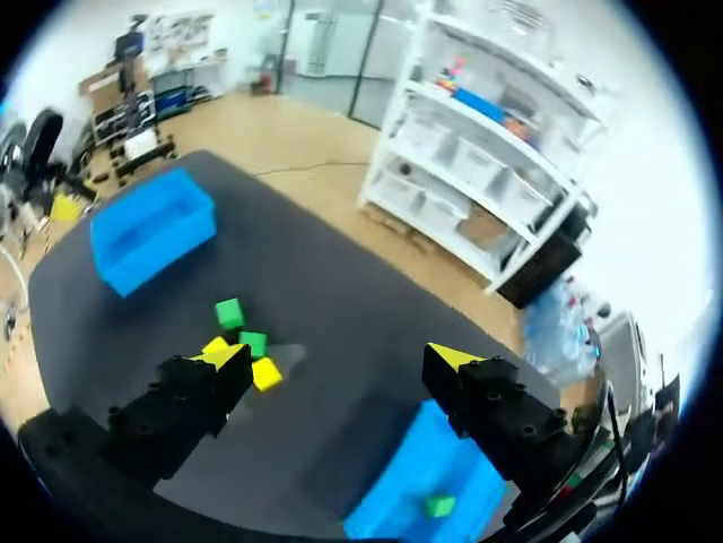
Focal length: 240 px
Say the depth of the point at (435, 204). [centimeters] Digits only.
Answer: 134.6
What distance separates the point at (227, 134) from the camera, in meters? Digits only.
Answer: 2.075
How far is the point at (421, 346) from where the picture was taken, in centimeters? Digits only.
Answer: 34.4
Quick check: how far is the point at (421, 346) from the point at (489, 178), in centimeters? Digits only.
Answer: 114.0
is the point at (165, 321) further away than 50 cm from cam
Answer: nope
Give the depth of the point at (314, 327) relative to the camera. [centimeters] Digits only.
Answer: 33.0
